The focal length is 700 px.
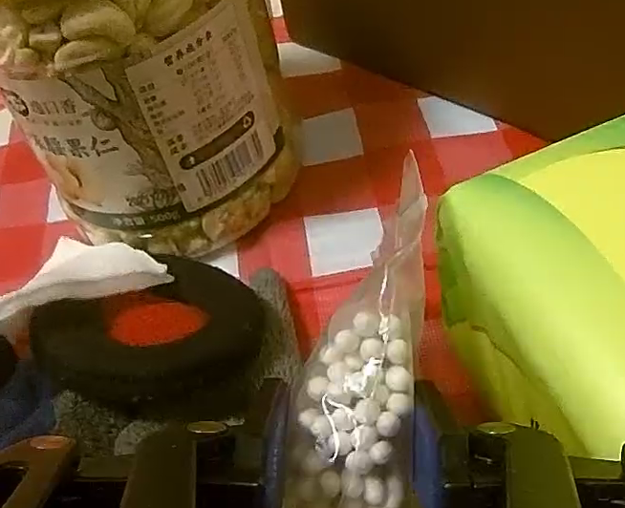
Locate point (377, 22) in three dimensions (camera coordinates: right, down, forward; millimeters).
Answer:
(27, -95, 283)

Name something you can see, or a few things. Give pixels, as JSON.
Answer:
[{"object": "ring", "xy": [150, 330]}]

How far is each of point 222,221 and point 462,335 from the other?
0.10 meters

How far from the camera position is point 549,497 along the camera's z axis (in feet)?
0.25

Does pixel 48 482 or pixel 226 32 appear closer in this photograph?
pixel 48 482

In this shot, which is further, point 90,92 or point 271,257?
point 271,257

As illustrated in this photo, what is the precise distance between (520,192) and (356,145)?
0.448ft

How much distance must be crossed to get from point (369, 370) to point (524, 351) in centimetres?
3.5

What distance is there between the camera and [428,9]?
257 mm

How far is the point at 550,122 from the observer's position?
260 millimetres

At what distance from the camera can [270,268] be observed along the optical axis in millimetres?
250

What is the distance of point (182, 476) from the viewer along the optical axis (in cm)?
8.1

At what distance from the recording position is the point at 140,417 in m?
0.20

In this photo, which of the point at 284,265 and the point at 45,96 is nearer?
the point at 45,96

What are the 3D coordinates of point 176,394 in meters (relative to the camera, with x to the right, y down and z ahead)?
(-0.039, 0.041, 0.201)

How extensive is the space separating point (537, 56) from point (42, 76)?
0.548 ft

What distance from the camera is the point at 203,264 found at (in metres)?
0.23

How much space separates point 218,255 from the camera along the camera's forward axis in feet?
0.85
